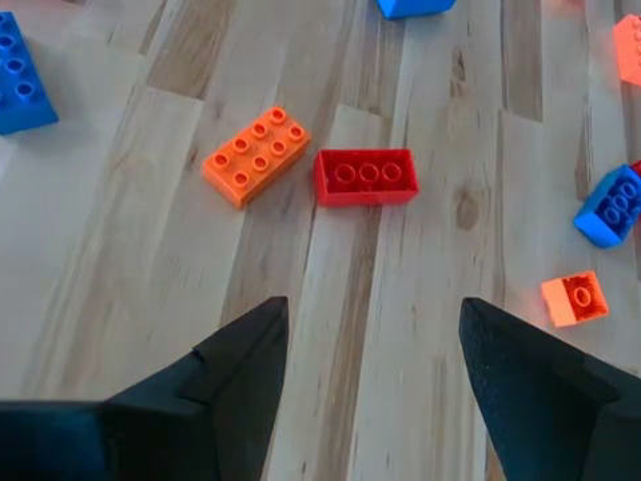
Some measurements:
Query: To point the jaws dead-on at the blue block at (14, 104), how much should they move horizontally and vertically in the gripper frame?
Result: Left by 0.190 m; up by 0.047 m.
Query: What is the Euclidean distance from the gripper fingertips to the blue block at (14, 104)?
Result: 0.246 m.
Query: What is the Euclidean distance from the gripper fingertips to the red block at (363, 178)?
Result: 0.177 m.
